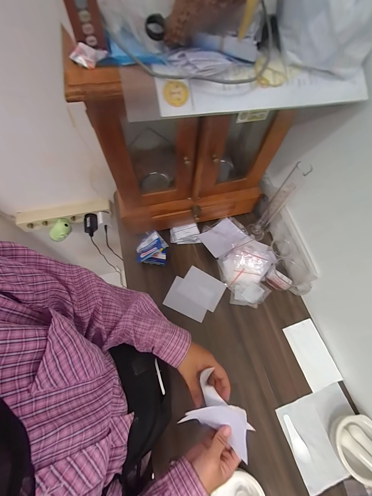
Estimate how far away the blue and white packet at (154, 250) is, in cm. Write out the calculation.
Opposite edges: (153, 231), (153, 264)
True span ≈ 9.1 cm
Span in pixels = 264 - 231 = 33 px
Focal length ≈ 200 px
Distance = focal length × true span / span in pixels = 200 × 9.1 / 33 = 55.2 cm
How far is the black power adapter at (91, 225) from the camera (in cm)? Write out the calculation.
Opposite edges: (90, 213), (91, 237)
True span ≈ 8.3 cm
Span in pixels = √((91 - 90)² + (237 - 213)²) = 24 px
Distance = focal length × true span / span in pixels = 200 × 8.3 / 24 = 69.2 cm
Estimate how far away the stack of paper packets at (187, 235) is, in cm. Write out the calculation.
Opposite edges: (170, 233), (200, 233)
True span ≈ 8.9 cm
Span in pixels = 200 - 170 = 30 px
Distance = focal length × true span / span in pixels = 200 × 8.9 / 30 = 59.3 cm
